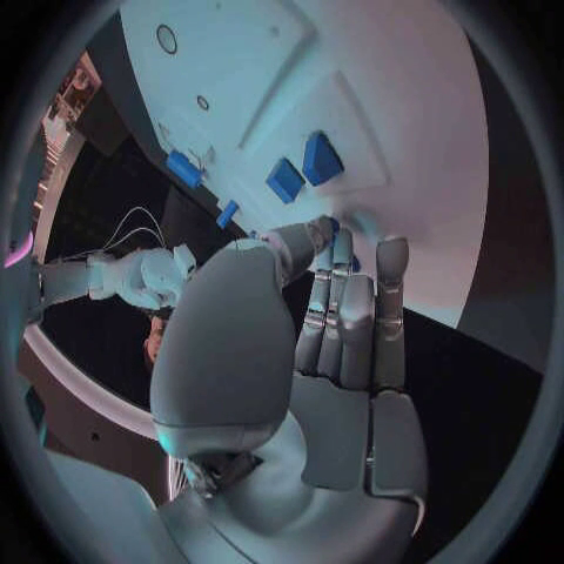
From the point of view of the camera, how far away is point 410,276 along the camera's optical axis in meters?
0.133

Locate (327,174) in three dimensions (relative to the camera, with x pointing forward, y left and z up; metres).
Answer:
(0.077, -0.022, 0.047)

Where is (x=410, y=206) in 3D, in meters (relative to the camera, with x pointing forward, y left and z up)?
(0.074, -0.075, 0.037)

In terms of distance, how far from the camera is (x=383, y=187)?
7.8 cm

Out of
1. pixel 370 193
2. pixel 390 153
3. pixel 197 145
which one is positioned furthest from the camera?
pixel 197 145

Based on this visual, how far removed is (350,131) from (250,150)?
94mm

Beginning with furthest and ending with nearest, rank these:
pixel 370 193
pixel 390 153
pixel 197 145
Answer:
pixel 197 145 → pixel 370 193 → pixel 390 153

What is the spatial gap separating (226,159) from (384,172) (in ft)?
0.547

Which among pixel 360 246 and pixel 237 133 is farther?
pixel 360 246

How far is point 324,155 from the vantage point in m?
0.074

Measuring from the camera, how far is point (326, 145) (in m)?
0.072

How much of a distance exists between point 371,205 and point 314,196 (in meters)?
0.047

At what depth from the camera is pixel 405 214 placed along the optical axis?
82 mm

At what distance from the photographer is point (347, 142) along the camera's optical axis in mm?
67

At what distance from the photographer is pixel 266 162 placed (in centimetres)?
12.5

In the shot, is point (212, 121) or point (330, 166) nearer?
point (330, 166)

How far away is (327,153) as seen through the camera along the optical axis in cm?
7.4

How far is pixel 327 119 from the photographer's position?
0.062 meters

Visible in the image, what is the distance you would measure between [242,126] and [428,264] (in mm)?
172

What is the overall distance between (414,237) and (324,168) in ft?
0.251

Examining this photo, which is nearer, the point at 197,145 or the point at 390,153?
the point at 390,153

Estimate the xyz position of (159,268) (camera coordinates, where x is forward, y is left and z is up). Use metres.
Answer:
(0.310, 0.297, 0.028)
